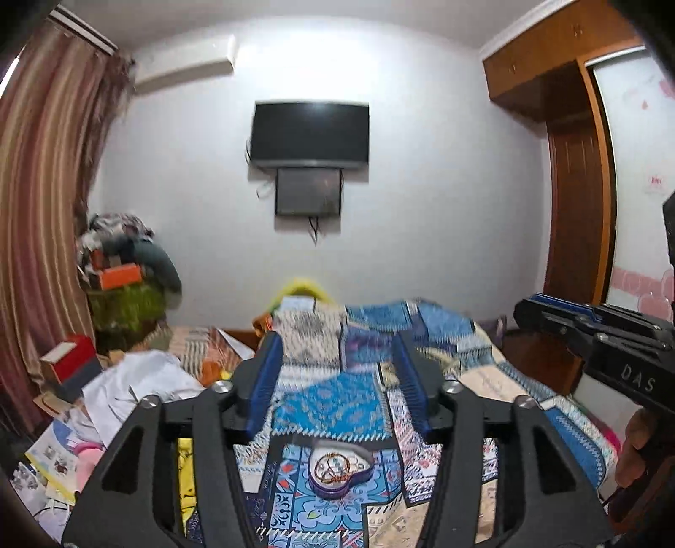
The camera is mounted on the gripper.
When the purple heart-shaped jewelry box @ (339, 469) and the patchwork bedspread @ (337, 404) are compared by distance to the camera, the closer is the purple heart-shaped jewelry box.
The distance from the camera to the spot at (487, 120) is 1.5 metres.
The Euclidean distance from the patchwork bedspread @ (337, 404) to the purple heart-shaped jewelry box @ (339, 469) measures 0.2 metres.
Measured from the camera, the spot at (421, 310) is 1.0 metres away.
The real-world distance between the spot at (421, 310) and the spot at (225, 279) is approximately 1.2 metres.
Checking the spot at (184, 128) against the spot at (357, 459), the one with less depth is the spot at (357, 459).
